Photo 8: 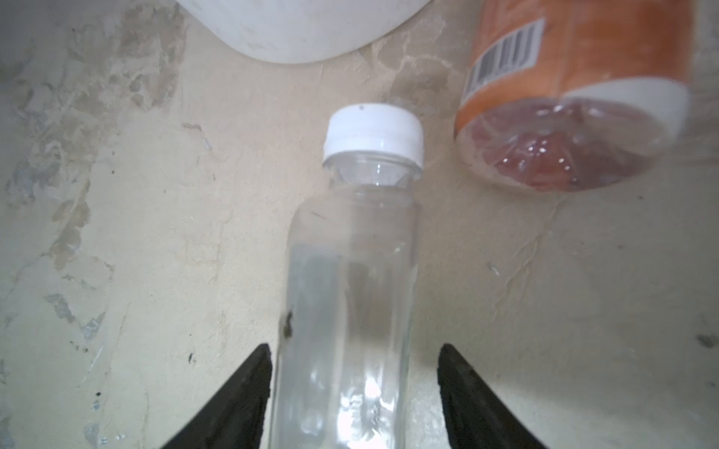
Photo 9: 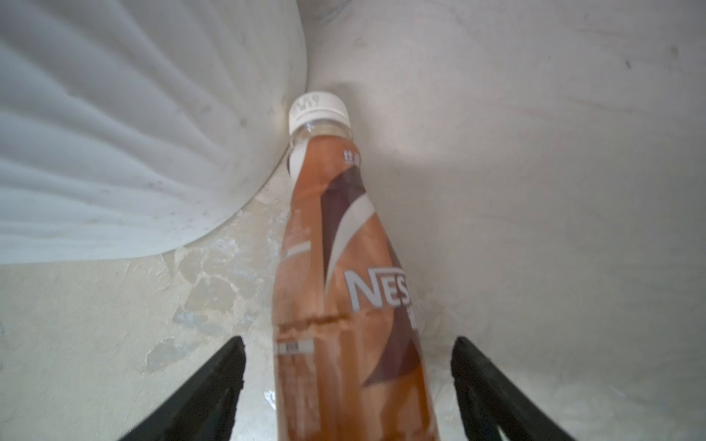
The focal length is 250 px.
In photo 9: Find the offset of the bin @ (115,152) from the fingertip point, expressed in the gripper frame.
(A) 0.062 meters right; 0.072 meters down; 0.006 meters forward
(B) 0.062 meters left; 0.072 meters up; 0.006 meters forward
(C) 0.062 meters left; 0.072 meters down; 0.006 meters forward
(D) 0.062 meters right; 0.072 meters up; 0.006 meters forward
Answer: (B)
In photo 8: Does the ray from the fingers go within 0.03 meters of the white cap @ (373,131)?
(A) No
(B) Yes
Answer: (A)
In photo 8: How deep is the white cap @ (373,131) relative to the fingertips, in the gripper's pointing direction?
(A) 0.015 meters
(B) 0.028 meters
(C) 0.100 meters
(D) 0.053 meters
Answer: (B)
